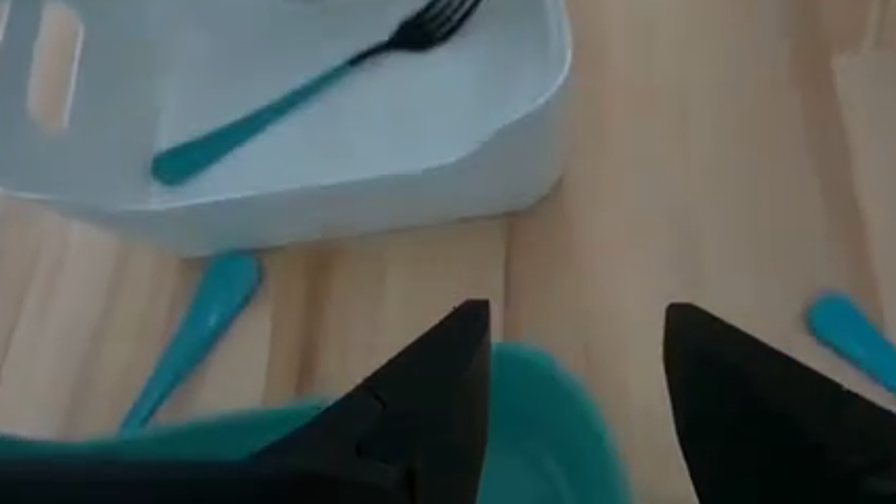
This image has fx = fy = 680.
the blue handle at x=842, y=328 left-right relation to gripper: right
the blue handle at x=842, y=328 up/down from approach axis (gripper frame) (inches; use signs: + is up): -2.5
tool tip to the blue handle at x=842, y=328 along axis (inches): 4.6
